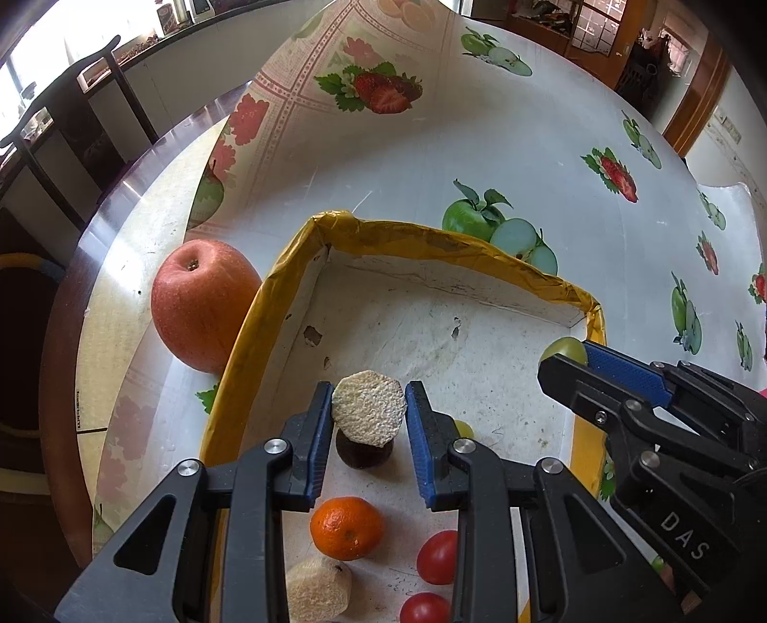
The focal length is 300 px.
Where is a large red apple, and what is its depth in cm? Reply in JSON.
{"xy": [206, 284], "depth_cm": 12.2}
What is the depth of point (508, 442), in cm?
14.9
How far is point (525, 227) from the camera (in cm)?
18.8
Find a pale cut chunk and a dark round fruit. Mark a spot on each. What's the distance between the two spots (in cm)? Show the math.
Pale cut chunk: pixel (368, 401), depth ≈ 11.0 cm
Dark round fruit: pixel (358, 455), depth ≈ 13.1 cm
Difference in the image plane ≈ 3.5 cm
Depth difference = 13.1 - 11.0 = 2.1 cm
Straight-line distance = √(difference in the image plane² + depth difference²) = √(3.5² + 2.1²) = 4.1 cm
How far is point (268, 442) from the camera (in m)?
0.080
